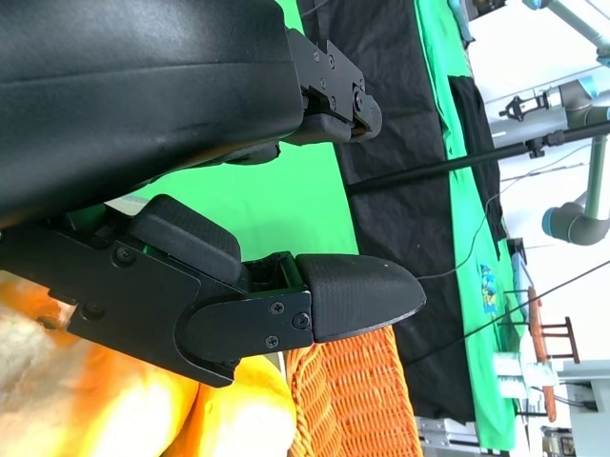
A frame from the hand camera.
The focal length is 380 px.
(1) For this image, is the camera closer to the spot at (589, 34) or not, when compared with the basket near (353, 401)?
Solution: No.
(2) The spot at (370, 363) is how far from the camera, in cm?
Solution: It's about 40.5 centimetres away.
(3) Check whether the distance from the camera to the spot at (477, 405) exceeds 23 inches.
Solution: Yes.
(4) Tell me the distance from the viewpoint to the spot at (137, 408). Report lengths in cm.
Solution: I'd say 13.2 centimetres.
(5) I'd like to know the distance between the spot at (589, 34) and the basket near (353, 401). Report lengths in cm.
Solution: Around 147.8 centimetres, point to point.
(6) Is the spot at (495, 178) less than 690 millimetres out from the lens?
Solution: No.
